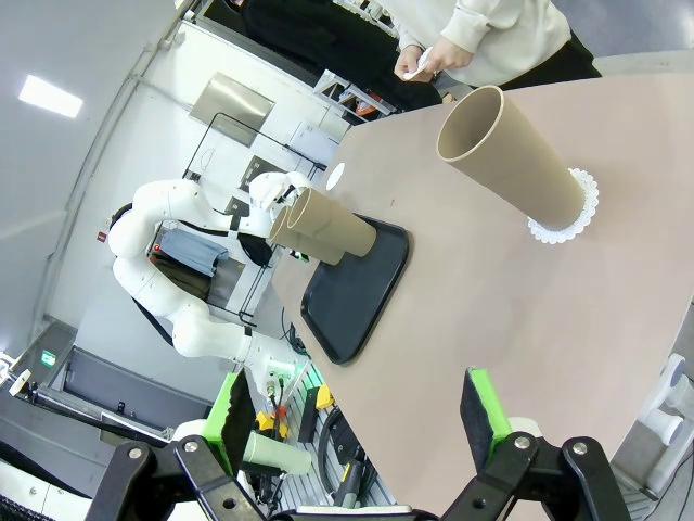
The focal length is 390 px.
How far does the camera sit from the spot at 644,397? Roughly 0.8 feet.
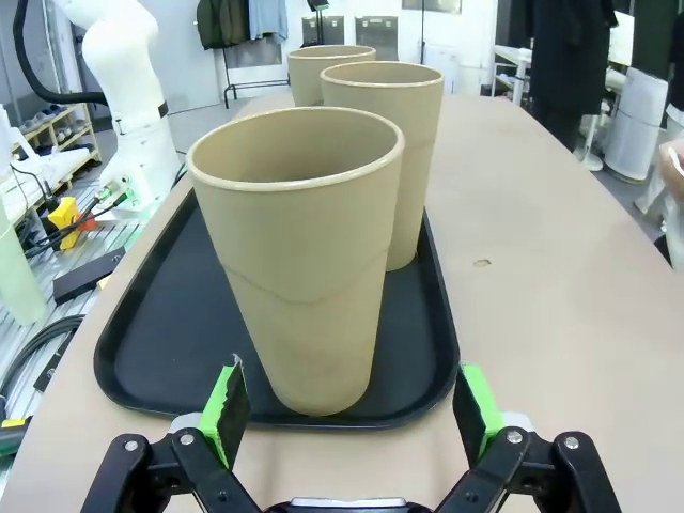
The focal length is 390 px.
How far does the camera sit from the spot at 625,30? Roughly 6.2 feet.
